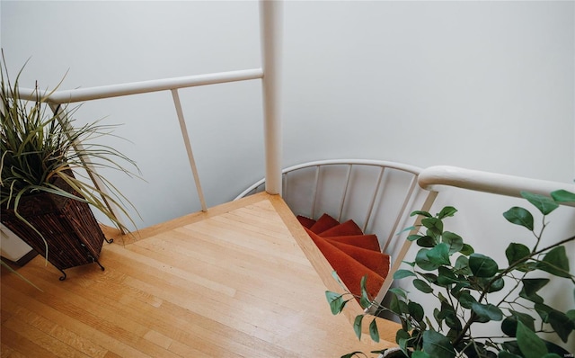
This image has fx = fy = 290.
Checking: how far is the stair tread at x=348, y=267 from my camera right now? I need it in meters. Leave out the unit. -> 1.51
